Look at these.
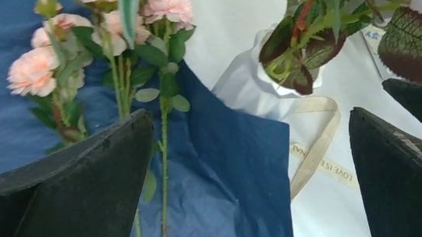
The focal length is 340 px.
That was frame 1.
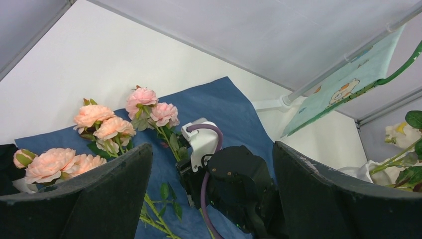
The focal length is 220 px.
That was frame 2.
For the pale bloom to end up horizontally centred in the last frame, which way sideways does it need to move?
right
